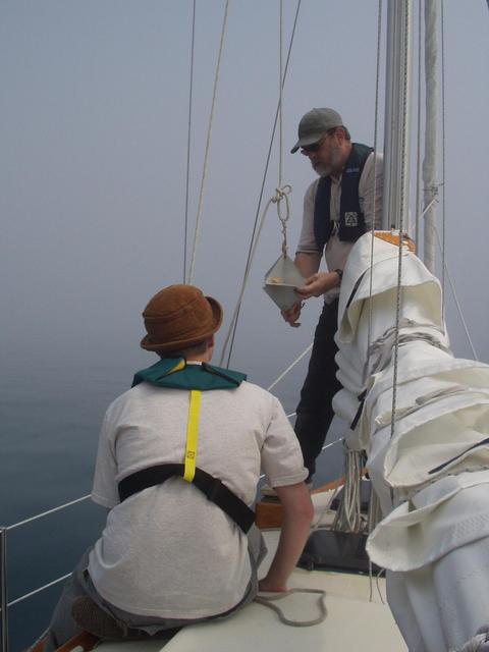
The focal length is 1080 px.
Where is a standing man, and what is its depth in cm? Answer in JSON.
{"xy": [331, 236], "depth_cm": 454.2}
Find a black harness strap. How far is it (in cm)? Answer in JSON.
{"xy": [200, 483], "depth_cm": 310.0}
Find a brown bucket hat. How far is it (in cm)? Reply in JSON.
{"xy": [179, 319], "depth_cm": 324.5}
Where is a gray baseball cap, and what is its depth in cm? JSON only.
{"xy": [316, 126], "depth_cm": 422.5}
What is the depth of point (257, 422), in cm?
318.6
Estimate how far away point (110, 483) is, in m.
3.25
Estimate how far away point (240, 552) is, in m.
3.21
